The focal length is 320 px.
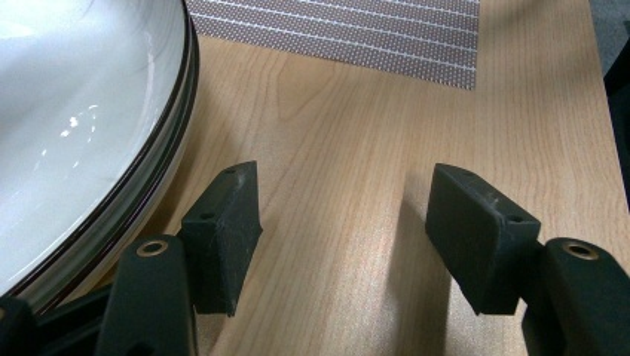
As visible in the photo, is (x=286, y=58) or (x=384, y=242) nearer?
(x=384, y=242)

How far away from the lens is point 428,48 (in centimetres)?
14.8

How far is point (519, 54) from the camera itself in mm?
148

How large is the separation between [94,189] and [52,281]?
4.3cm

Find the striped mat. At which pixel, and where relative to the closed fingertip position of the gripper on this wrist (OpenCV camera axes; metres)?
(357, 28), offset (0.011, -0.079, 0.041)

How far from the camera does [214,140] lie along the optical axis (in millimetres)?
124

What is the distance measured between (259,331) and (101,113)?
91 mm

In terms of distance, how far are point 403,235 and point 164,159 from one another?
0.07 metres

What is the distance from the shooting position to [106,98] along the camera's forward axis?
0.12 m

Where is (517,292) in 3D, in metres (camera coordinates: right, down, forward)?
(0.044, 0.025, 0.069)

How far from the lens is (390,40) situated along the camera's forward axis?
150mm

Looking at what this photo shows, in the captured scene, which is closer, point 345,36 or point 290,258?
point 290,258

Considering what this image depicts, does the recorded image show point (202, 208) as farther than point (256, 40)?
No

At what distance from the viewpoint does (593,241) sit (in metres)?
0.11

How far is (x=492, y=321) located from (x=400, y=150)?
0.205ft

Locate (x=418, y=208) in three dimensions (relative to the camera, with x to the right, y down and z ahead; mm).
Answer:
(35, 10, 111)

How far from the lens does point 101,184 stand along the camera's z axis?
0.316ft

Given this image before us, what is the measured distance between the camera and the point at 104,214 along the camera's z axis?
0.220 feet
